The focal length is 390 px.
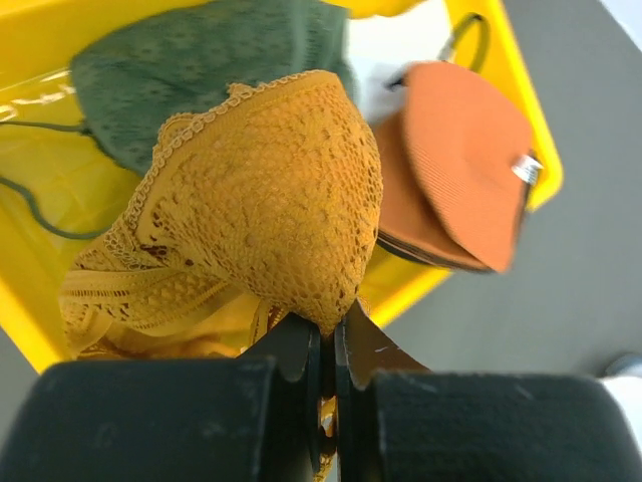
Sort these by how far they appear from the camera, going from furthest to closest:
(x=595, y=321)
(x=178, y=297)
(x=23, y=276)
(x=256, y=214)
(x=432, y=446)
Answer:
(x=595, y=321), (x=23, y=276), (x=178, y=297), (x=256, y=214), (x=432, y=446)

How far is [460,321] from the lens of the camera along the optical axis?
35.9 centimetres

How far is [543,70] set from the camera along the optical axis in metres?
0.395

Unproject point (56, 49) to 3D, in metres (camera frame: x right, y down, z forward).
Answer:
(-0.143, -0.102, 0.206)

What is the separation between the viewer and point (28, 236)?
0.732ft

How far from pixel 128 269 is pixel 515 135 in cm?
26.6

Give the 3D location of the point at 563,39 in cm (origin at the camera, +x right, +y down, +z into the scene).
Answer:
(24.9, -21.2, 40.6)

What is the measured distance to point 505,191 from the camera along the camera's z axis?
0.866 feet

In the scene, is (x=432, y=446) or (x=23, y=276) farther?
(x=23, y=276)

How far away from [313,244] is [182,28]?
184 mm

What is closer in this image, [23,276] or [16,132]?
[23,276]

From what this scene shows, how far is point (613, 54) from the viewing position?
439mm

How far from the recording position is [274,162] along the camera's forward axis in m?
0.094

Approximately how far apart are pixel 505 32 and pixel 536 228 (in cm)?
19.4

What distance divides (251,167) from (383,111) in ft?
0.580

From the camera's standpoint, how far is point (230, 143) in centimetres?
9.5

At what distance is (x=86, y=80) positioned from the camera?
198 mm

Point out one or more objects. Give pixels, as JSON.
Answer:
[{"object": "orange-yellow lace bra", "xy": [271, 191]}, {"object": "yellow bin", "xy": [502, 90]}]
